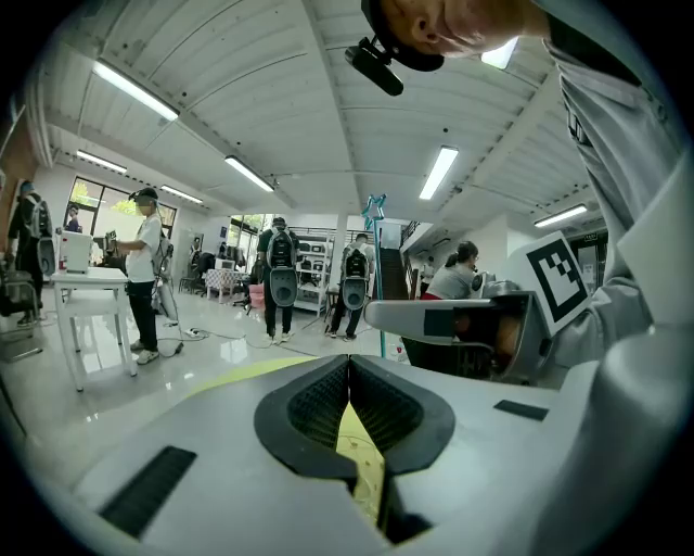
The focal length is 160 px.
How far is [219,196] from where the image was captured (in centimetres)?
372.3

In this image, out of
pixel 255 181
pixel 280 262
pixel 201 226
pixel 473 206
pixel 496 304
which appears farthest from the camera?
pixel 201 226

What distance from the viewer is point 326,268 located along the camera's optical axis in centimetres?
398.9

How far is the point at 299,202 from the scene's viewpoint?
14.477 ft

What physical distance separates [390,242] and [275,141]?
3.991 m

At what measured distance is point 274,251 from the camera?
6.333ft

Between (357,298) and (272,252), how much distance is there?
154.1cm

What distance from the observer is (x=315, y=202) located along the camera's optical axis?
4.332 meters

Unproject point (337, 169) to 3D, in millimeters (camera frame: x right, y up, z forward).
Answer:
(-170, 2018, 2809)

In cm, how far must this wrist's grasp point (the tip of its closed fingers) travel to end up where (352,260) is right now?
266.1

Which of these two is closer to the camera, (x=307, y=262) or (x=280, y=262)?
(x=280, y=262)

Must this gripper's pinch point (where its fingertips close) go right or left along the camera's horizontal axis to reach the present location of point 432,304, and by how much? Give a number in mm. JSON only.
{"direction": "right", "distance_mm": 66}

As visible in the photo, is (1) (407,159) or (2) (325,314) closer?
(1) (407,159)

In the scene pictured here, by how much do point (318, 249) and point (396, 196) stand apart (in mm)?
2259

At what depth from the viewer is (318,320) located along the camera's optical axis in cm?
350.5

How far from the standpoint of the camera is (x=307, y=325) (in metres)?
3.122

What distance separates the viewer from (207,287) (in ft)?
12.033

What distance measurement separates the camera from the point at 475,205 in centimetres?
300.4

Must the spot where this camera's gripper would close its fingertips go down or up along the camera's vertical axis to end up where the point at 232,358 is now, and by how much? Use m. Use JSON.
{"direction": "down", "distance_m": 0.908}

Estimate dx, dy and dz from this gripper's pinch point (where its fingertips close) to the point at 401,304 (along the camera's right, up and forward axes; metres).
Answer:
(0.042, 0.027, 0.034)

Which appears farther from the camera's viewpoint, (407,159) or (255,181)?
(255,181)

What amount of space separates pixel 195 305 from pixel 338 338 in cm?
326.9

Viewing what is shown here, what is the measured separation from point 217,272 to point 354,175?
3912 mm

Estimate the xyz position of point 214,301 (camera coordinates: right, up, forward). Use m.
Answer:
(-3.378, -0.655, 3.494)

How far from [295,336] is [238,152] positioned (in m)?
3.423

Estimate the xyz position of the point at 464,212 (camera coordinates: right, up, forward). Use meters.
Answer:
(2.921, 1.572, 3.404)

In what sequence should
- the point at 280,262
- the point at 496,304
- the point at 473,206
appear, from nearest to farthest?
the point at 496,304 → the point at 280,262 → the point at 473,206
